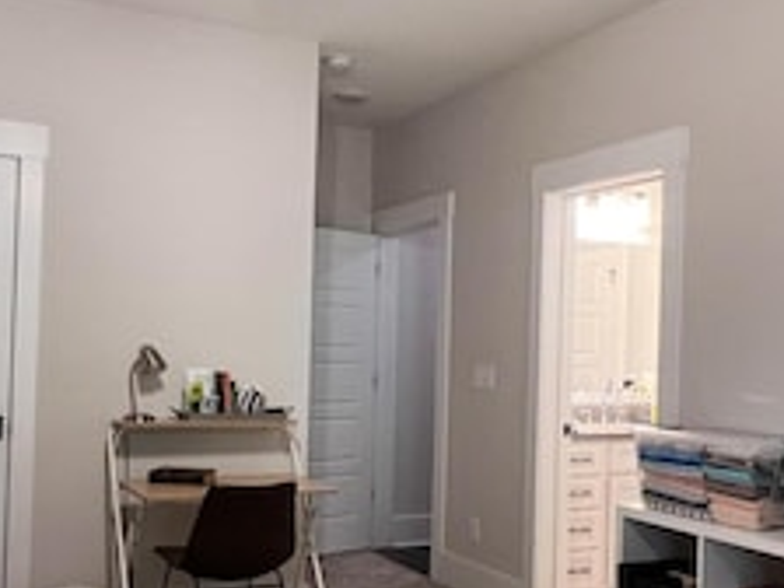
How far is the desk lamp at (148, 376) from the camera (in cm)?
373.8
